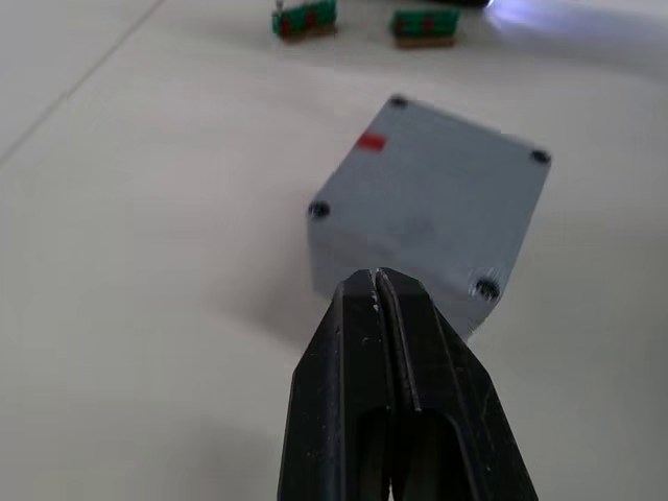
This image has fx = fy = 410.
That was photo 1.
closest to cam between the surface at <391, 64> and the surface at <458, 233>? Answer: surface at <458, 233>
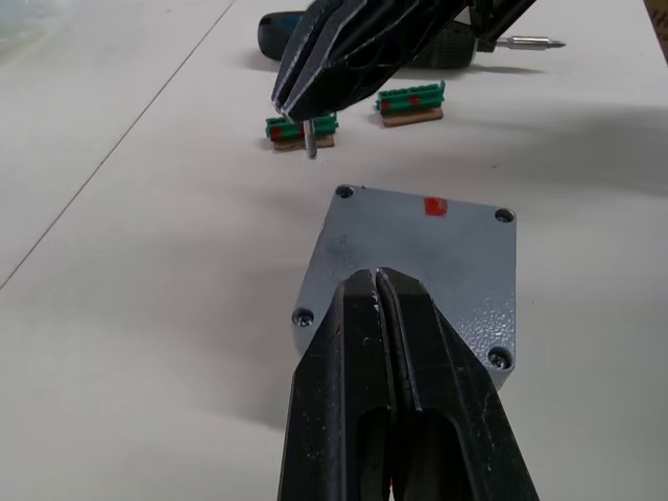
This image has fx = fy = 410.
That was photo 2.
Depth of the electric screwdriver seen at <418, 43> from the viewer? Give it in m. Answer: 0.124
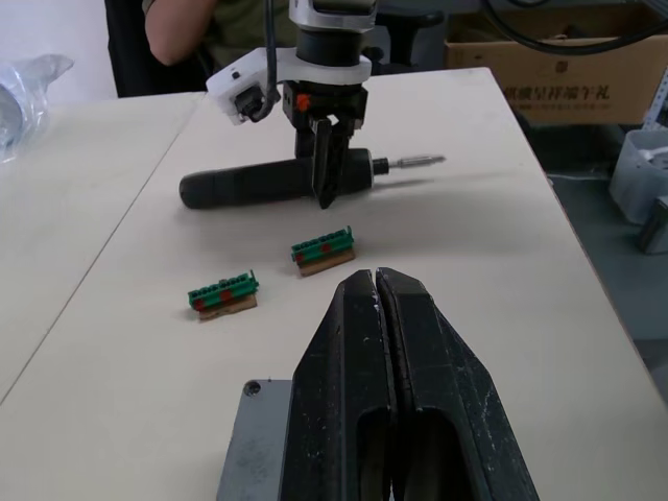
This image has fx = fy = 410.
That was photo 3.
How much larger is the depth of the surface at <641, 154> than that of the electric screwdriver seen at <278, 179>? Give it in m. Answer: 0.816
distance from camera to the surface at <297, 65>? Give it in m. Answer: 0.285
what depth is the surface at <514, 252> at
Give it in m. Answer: 0.307
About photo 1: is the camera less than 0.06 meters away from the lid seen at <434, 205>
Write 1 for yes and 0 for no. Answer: 0
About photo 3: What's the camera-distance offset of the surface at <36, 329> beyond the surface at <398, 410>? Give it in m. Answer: 0.246
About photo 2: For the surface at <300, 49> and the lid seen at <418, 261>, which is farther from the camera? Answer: lid seen at <418, 261>
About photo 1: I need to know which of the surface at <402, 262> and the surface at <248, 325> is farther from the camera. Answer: surface at <248, 325>
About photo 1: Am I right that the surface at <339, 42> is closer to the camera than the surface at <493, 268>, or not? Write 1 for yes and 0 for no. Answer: 0
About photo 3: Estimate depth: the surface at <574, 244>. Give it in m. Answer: 0.305
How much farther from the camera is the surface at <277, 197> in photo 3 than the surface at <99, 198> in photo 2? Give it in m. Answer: 0.109
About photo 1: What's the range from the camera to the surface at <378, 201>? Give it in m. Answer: 0.144
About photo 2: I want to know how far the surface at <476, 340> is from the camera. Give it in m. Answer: 0.130
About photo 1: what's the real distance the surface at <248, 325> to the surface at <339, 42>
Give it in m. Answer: 0.222
